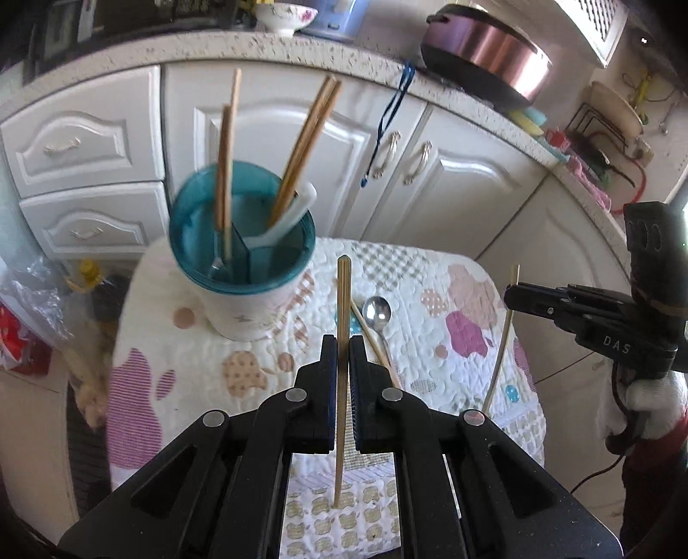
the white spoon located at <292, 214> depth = 22.1 centimeters
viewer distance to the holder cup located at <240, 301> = 18.0 centimeters
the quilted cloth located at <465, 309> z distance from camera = 39.4 centimeters
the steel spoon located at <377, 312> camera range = 32.0 centimeters
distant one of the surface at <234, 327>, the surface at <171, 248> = the surface at <234, 327>
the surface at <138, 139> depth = 29.8 centimeters
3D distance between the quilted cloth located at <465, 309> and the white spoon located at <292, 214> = 31.5 centimeters
